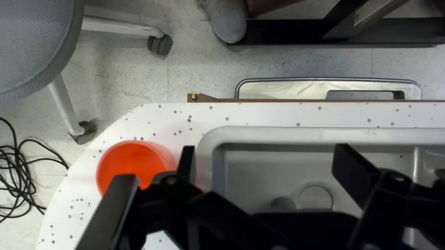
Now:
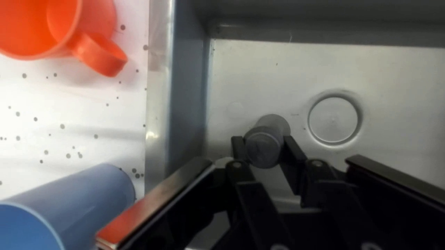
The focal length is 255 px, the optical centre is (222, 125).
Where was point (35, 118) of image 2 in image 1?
hidden
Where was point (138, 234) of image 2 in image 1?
on the gripper
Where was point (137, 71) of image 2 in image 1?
hidden
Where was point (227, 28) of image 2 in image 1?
[238, 144]
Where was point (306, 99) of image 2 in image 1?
[295, 189]
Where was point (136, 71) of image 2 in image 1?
hidden
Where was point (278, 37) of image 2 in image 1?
[273, 148]
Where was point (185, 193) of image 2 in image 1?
on the gripper
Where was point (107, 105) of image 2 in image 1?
hidden
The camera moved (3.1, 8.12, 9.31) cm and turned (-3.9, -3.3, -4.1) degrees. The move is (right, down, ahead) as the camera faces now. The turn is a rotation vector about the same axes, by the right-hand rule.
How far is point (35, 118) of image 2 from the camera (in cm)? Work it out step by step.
Match in image 1: hidden, so can't triangulate
Estimated depth ~ 17.1 cm
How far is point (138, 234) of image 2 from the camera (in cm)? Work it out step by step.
Match in image 1: it moves with the camera, so can't triangulate
Estimated depth ~ 8.1 cm
